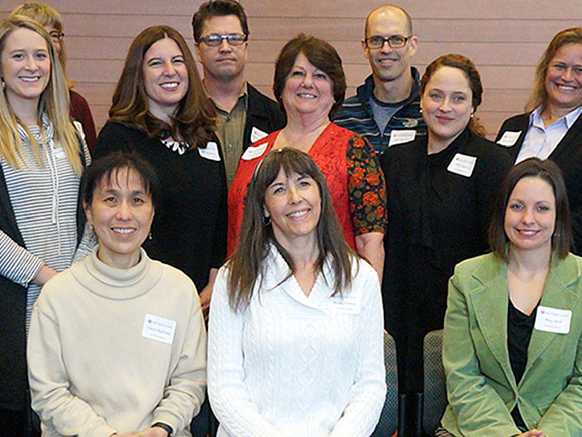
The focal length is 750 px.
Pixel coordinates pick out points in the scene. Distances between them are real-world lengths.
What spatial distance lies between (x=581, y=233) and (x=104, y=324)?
1821 millimetres

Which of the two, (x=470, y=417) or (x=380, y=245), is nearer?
(x=470, y=417)

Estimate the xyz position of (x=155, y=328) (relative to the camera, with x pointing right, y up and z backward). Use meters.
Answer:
(-0.42, -0.34, -2.32)

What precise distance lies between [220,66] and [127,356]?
146 centimetres

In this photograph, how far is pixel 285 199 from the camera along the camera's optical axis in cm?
225

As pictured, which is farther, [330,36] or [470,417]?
[330,36]

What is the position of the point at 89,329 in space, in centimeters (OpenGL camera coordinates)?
(-61, -33, -227)

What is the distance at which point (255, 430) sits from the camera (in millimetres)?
2143

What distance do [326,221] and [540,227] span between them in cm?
68

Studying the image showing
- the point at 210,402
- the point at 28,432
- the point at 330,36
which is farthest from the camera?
the point at 330,36

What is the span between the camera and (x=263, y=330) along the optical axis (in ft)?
7.24

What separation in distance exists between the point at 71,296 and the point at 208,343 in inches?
17.4

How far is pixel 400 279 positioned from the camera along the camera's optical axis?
9.45 feet

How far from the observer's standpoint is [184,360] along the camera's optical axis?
235 cm

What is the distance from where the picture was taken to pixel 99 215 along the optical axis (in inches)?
92.4

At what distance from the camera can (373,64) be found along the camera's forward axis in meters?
3.36

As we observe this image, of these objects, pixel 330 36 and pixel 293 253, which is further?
pixel 330 36

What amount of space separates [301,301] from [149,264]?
521 millimetres

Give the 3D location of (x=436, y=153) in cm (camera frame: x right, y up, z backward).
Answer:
(55, 25, -285)

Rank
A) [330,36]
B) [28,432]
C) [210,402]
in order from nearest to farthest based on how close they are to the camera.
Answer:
1. [210,402]
2. [28,432]
3. [330,36]

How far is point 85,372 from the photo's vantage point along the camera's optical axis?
226 centimetres

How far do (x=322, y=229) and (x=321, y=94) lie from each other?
0.68m

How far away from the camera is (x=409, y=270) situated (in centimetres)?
284
